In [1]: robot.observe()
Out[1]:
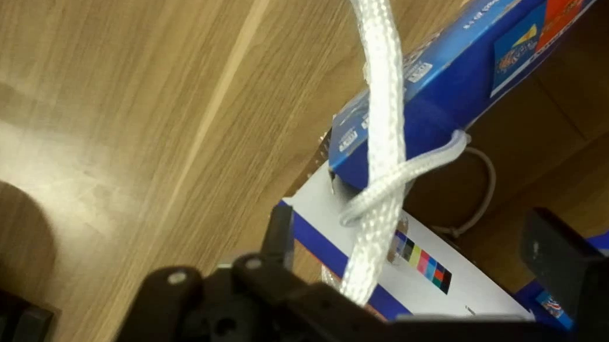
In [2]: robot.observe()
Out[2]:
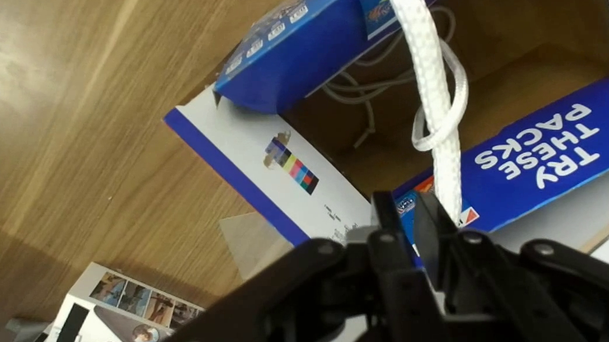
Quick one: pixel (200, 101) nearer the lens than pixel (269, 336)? nope
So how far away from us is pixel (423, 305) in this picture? 90 mm
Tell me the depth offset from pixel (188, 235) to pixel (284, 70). -304 mm
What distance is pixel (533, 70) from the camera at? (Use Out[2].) 386 mm
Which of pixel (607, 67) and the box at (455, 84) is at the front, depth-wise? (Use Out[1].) the box at (455, 84)
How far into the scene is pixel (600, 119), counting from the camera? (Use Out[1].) 370 mm
